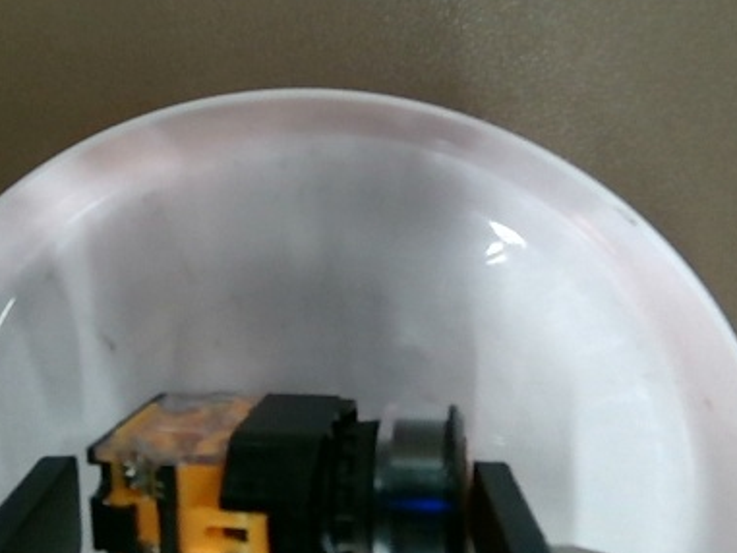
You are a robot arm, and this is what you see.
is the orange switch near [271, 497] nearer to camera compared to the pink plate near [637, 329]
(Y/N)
Y
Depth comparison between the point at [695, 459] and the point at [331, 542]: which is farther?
The point at [695, 459]
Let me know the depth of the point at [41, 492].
13.6 cm
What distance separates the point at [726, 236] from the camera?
15.7 cm
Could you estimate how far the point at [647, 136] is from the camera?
15.2 cm
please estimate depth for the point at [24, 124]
15.0 cm
